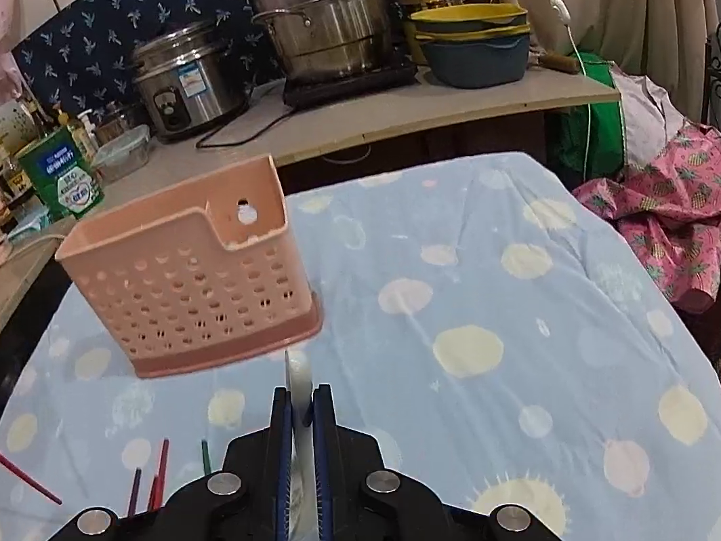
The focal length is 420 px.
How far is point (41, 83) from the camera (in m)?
1.05
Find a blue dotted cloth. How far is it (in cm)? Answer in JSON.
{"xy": [546, 378], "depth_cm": 25.5}
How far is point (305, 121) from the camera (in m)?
0.75
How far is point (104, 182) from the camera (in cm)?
86.2
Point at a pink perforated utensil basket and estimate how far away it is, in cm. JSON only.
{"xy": [192, 274], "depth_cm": 30.5}
